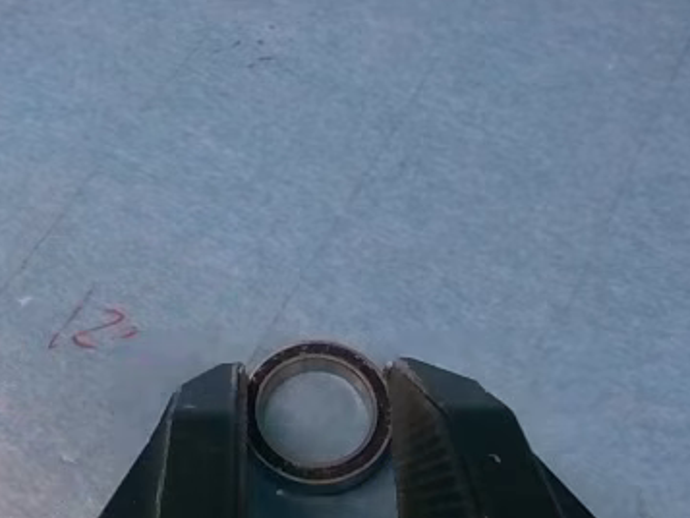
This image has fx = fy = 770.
Checking: how far is pixel column 665, row 246 from my camera right now? No need to be exact.
about 13 cm

I'm trying to figure out if pixel column 410, row 350 or pixel column 165, row 60 is closer to the camera. Which?
pixel column 410, row 350

Distance from pixel column 43, row 95 to pixel column 410, row 350? No need to be exact.
about 8 cm

Let me know the depth of pixel column 10, row 35. No need to be exact.
about 15 cm

Of the two, pixel column 559, row 374 and pixel column 43, row 95, which one is farther back?
pixel column 43, row 95

Between pixel column 171, row 258 and pixel column 559, row 374, how far is it? No need to be exact.
about 6 cm

If you stretched a string from pixel column 10, row 35 straight to pixel column 165, row 60, how long would it be? No need to be exact.
about 3 cm

Can you tell how far pixel column 171, row 258 is from the camera? No need to be exact.
about 12 cm

